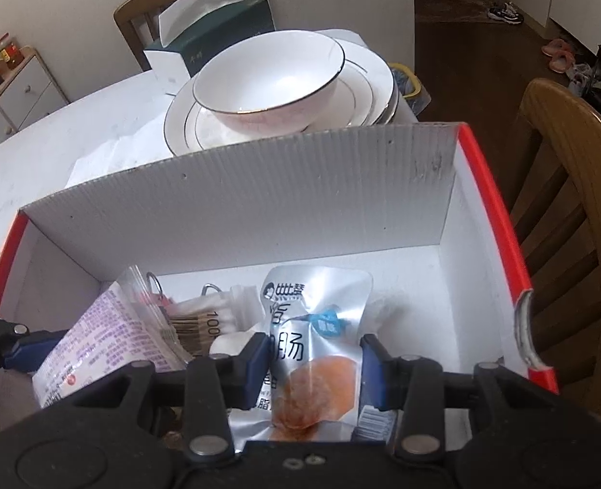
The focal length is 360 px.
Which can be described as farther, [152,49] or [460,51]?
[460,51]

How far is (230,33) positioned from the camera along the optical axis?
0.366 m

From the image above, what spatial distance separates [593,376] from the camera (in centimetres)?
19.8

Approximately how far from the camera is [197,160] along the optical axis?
0.566 feet

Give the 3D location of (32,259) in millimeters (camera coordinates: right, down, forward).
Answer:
(-185, 8, 197)

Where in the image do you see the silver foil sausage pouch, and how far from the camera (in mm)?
(312, 348), 134 mm

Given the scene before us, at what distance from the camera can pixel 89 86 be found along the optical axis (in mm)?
1076

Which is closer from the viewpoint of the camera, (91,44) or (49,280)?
(49,280)

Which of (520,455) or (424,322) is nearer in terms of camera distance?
(520,455)

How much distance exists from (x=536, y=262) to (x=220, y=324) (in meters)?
0.378

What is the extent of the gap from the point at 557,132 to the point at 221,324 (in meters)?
0.369

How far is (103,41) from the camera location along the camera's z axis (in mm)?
937

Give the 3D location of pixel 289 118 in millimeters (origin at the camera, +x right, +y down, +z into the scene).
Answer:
(-8, -84, 230)

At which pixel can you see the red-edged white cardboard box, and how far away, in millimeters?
[246,197], 196 millimeters

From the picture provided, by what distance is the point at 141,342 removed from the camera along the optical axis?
0.133 m

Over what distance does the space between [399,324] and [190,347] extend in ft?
0.412

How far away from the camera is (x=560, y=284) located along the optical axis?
315 mm

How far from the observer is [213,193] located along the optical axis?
0.192 metres

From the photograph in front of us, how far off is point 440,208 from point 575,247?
105.2 cm
